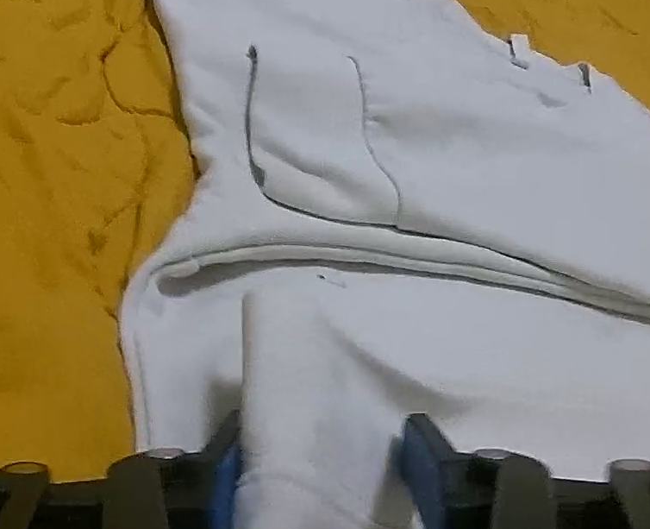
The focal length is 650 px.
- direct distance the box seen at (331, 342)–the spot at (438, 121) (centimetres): not in the image
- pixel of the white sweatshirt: (503, 181)
